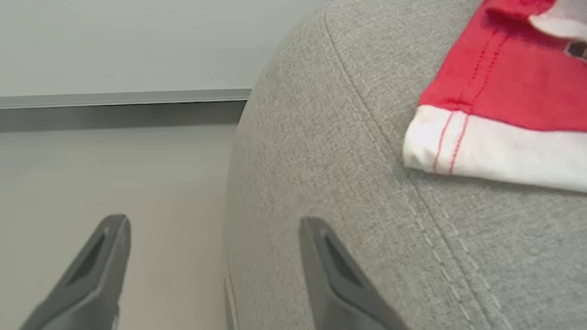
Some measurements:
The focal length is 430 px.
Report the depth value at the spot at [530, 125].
approx. 15.8 cm
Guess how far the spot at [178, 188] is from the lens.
approx. 55.6 cm
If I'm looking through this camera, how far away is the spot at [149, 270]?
approx. 46.2 cm
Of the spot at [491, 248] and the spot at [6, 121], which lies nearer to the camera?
the spot at [491, 248]
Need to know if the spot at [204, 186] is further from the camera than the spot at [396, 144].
yes
